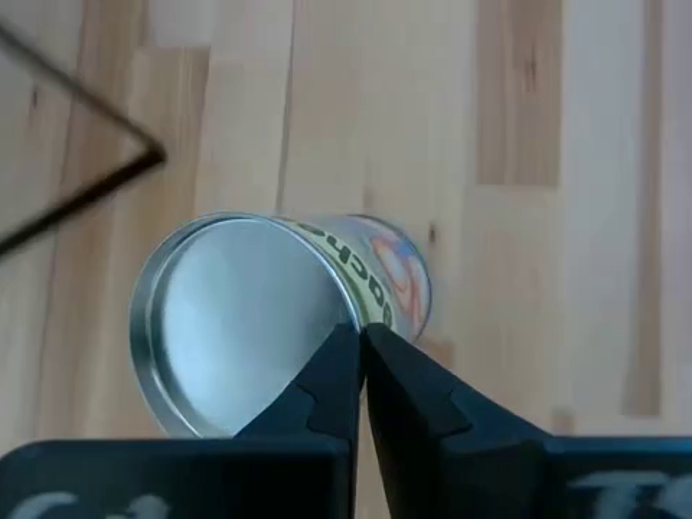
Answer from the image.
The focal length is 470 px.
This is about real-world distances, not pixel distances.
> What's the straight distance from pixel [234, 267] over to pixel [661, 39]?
23.1 centimetres
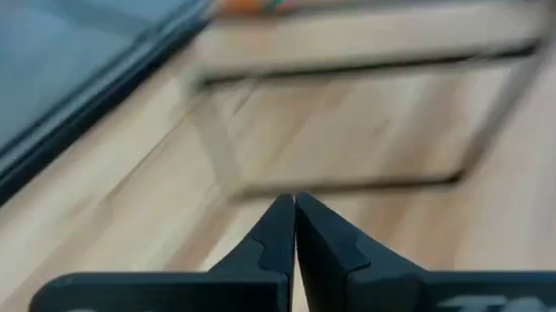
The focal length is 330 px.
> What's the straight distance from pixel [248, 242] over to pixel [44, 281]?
31.1 centimetres
